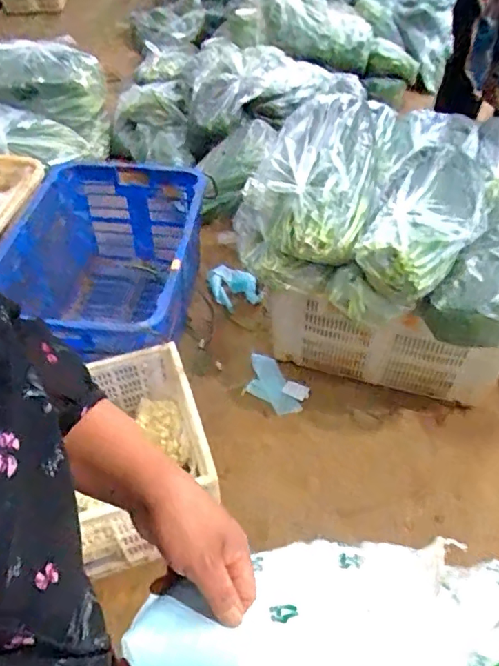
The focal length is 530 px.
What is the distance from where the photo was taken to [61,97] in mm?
1963

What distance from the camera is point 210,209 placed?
1.991 meters

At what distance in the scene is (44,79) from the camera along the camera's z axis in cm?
197.8

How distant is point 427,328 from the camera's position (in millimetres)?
1122

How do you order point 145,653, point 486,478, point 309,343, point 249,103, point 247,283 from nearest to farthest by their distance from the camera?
point 145,653
point 486,478
point 309,343
point 247,283
point 249,103

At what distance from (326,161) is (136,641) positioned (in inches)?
40.71

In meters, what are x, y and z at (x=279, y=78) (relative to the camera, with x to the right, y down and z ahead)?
(0.119, -1.010, 2.097)

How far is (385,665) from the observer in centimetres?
47.3

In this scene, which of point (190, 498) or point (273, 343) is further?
point (273, 343)

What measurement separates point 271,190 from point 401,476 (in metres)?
0.783

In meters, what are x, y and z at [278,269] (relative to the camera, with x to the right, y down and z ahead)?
(0.067, -0.146, 1.207)

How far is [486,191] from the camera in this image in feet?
4.124

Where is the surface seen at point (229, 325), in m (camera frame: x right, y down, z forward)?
(-0.062, -0.023, 1.662)

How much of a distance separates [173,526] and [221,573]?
4.7cm

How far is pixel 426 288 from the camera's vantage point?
3.491 feet

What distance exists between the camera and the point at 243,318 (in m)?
1.669

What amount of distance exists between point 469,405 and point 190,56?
194.6cm

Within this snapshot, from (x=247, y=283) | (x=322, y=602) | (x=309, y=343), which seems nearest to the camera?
(x=322, y=602)

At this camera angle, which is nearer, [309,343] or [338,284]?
[338,284]

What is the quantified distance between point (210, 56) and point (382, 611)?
2226 mm

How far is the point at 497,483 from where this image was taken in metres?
1.318

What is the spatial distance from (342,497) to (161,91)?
1.741 meters

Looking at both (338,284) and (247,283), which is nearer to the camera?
(338,284)
